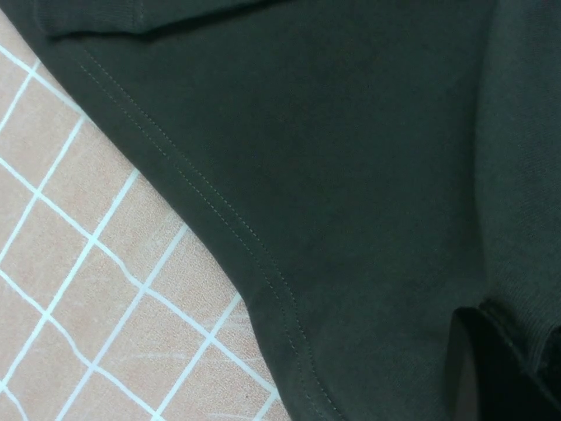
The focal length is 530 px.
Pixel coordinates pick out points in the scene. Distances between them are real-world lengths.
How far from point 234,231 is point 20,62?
147 mm

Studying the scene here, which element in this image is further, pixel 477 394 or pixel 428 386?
pixel 428 386

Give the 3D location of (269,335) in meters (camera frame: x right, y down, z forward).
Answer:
(-0.005, 0.054, 0.229)

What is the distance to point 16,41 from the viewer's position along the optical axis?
0.911 feet

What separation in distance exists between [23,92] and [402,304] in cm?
21.5

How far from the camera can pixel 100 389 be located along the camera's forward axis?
10.29 inches

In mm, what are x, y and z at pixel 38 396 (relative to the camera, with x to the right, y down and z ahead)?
(-123, 94, 273)

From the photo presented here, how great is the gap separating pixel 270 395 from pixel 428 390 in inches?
2.84

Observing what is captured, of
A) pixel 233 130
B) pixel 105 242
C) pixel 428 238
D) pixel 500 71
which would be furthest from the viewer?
pixel 105 242

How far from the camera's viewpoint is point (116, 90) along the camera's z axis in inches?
10.05

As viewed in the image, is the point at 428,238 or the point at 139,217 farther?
the point at 139,217

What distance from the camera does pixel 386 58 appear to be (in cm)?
21.4

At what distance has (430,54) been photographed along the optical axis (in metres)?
0.21

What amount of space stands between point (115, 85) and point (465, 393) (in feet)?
0.70

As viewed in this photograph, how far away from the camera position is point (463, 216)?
0.20m

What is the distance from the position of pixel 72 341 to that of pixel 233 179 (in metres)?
0.12

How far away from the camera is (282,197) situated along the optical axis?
0.752ft

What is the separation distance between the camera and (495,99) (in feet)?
0.62

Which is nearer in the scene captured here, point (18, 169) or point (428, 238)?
point (428, 238)

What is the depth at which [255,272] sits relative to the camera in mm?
231

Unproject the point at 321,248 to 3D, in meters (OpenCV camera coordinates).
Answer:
(0.017, 0.016, 0.223)

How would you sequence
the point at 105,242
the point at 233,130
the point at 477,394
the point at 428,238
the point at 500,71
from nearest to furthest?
the point at 477,394 < the point at 500,71 < the point at 428,238 < the point at 233,130 < the point at 105,242

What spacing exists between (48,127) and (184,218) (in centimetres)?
9.1
